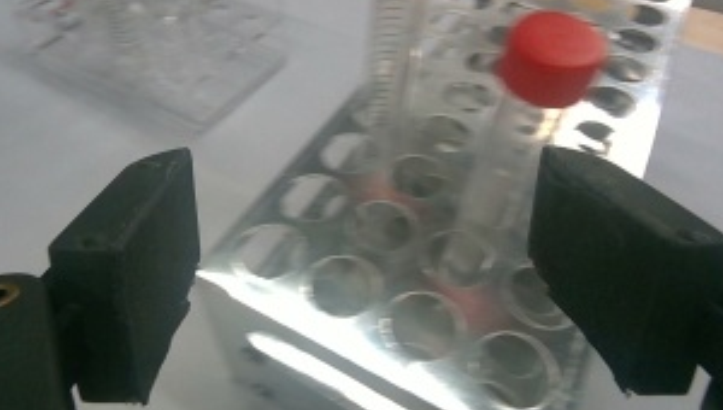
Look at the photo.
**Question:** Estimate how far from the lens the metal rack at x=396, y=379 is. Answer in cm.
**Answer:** 12.8 cm

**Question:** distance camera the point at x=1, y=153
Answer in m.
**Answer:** 0.271 m

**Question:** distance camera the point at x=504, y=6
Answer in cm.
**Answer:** 24.1 cm

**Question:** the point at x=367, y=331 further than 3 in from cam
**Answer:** yes

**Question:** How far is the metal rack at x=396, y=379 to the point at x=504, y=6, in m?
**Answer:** 0.184 m

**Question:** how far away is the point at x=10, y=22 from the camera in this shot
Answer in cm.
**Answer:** 35.6 cm

